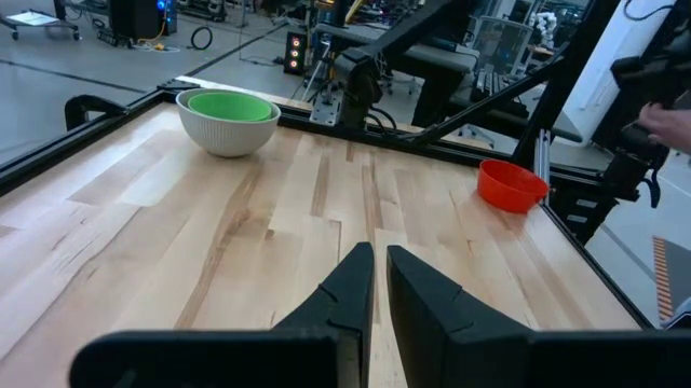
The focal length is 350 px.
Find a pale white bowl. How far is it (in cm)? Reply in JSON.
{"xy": [231, 139], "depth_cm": 48.7}
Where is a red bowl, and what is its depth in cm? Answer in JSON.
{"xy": [529, 189], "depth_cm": 62.4}
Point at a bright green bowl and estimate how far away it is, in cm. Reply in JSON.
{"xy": [233, 107], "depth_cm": 57.6}
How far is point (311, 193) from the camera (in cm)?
50.0
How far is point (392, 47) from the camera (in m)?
0.660
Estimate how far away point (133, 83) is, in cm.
313.0
